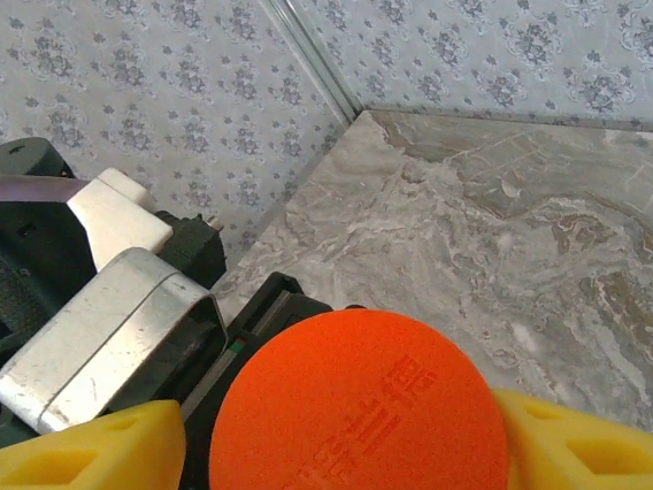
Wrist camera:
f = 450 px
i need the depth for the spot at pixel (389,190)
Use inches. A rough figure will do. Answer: Approximately 24 inches
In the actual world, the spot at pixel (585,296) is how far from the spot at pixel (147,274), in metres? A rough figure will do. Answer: Approximately 0.40 metres
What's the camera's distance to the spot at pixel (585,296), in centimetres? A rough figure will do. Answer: Approximately 39 centimetres
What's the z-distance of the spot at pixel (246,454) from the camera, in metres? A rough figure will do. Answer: Approximately 0.07 metres
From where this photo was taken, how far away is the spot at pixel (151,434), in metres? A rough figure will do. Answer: Approximately 0.08 metres
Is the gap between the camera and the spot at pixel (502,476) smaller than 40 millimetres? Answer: No
